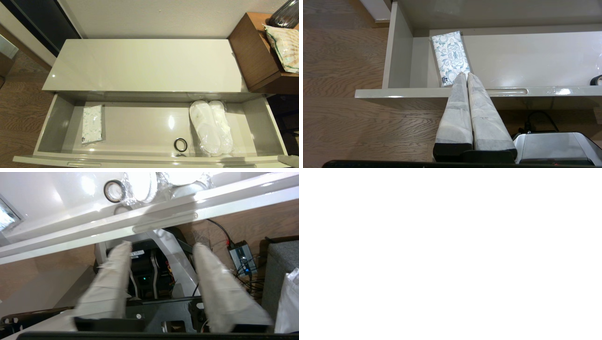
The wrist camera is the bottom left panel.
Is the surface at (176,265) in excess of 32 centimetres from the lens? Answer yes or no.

yes

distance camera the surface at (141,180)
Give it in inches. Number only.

12

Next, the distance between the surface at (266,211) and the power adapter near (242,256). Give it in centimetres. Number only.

27

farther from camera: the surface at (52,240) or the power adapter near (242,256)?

power adapter near (242,256)

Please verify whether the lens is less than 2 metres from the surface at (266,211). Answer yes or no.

yes

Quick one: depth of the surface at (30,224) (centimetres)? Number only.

58

